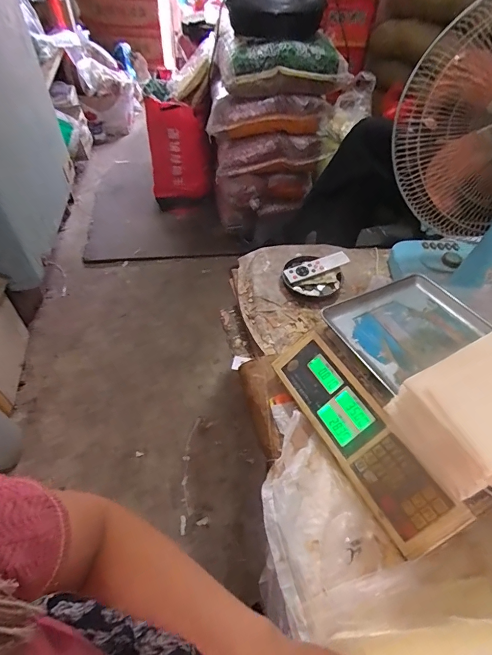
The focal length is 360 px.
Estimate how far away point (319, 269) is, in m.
0.81
